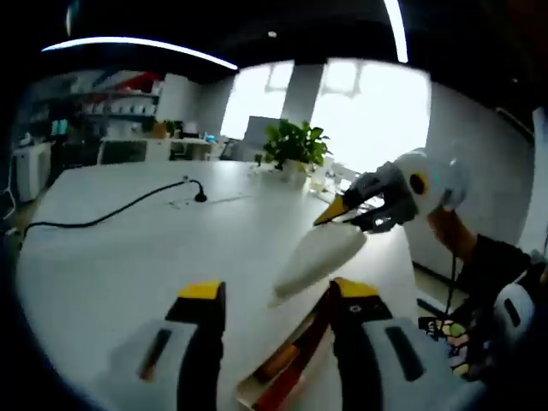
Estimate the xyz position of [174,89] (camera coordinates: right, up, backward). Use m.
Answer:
(-2.725, 2.913, -3.361)

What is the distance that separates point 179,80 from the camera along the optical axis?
10.995 ft

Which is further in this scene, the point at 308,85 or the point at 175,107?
the point at 175,107

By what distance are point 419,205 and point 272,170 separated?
3.799ft

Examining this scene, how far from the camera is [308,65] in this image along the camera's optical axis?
7.757 feet

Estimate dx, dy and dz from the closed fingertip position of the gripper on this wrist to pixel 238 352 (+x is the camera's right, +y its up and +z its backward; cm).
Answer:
(-4.0, -10.6, -1.0)

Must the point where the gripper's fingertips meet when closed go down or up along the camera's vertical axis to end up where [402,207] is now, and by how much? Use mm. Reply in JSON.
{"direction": "up", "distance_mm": 43}

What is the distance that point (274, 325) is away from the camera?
18.1cm

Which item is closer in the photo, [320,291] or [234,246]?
[320,291]

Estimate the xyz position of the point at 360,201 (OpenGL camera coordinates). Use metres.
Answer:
(0.100, 0.001, -0.204)

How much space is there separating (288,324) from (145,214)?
368 millimetres

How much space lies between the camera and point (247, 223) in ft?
1.410

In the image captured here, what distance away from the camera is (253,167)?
122.2cm

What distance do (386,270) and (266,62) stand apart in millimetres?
3946

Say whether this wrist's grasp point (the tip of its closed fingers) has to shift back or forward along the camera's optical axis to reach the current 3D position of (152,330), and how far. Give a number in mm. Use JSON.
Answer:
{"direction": "back", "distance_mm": 78}

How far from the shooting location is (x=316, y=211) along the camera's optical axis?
2.075 feet

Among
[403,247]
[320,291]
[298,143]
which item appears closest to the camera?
[320,291]

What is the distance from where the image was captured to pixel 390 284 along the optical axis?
0.294m

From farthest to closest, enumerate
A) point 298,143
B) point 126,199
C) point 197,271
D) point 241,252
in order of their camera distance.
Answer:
1. point 298,143
2. point 126,199
3. point 241,252
4. point 197,271

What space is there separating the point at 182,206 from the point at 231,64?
412.1cm

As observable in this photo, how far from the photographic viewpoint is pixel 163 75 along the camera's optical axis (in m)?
2.946

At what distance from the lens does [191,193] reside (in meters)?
0.514

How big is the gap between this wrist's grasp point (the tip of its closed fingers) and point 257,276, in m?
0.157

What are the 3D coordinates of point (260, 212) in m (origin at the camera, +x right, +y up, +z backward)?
(-0.054, -0.031, -0.513)

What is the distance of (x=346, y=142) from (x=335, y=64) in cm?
137.0

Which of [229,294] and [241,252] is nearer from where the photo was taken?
[229,294]

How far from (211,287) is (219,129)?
14.135 ft
